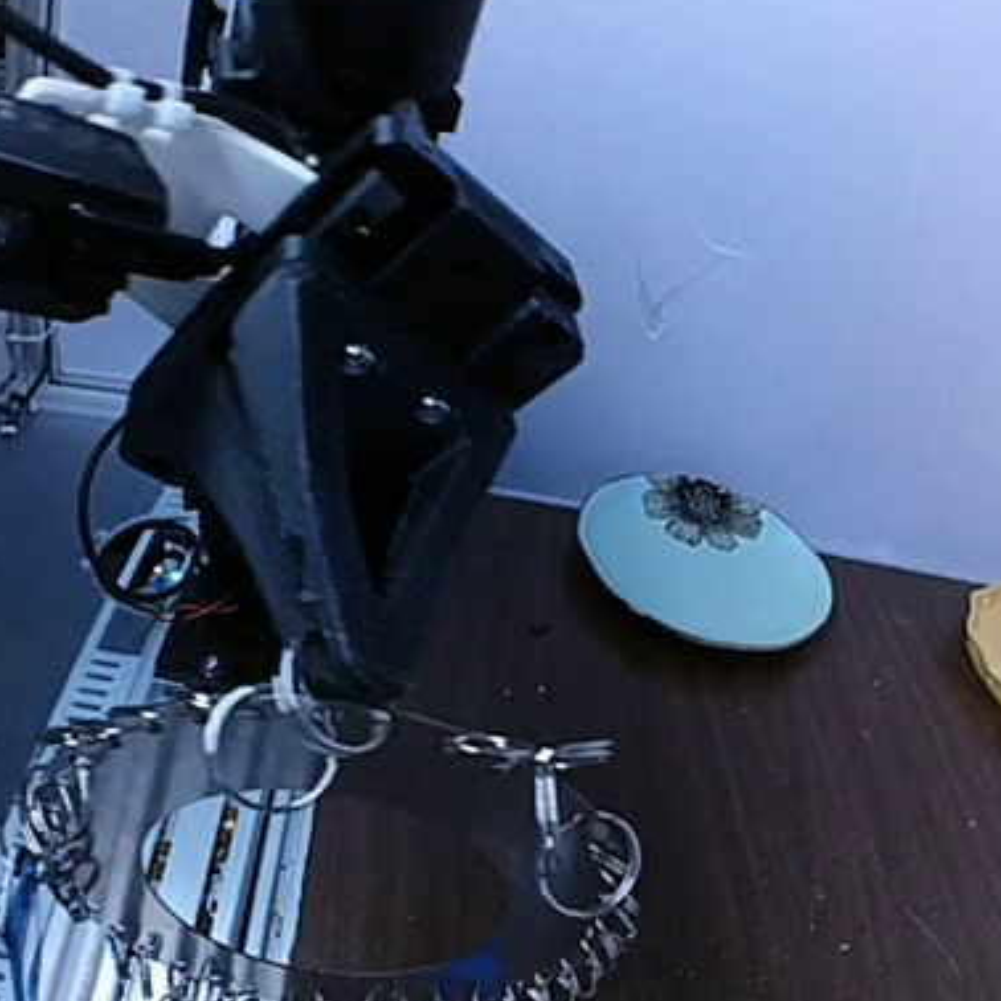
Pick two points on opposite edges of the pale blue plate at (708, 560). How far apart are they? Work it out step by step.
Real span ≈ 19.6 cm
Edges: (582, 511), (827, 616)
Apparent span = √((827 − 582)² + (616 − 511)²) = 267 px
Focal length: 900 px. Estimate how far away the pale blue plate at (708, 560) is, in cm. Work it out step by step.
Depth = focal length × real span ÷ apparent span = 900 × 19.6 ÷ 267 = 66.1 cm
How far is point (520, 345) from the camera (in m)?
0.190
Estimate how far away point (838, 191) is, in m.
0.618
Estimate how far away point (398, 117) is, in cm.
16.3
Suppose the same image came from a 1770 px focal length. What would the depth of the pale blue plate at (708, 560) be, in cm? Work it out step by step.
Depth = focal length × real span ÷ apparent span = 1770 × 19.6 ÷ 267 = 129.9 cm
